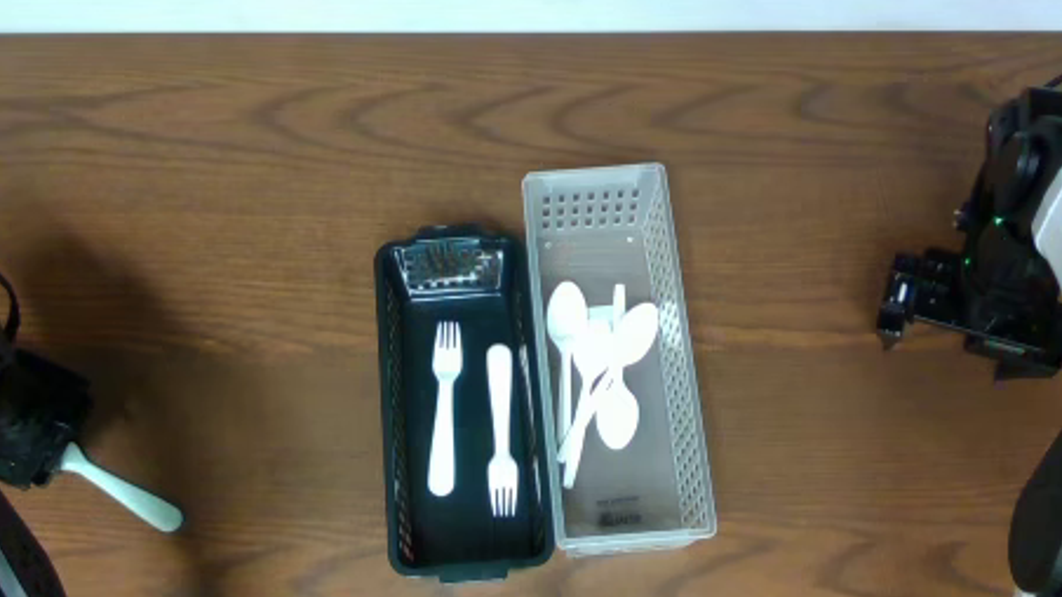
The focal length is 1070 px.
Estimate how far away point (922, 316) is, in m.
0.801
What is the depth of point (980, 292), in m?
0.759
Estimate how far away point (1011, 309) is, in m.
0.761
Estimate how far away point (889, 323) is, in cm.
83.0
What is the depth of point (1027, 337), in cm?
79.0
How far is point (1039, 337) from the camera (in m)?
0.789
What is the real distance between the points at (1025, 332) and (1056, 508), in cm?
31.0
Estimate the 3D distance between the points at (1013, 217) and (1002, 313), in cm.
11.2
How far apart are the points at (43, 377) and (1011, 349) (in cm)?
74.6
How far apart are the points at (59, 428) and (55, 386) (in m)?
0.036
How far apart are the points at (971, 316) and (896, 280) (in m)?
0.071
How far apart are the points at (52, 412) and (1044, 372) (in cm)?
75.6
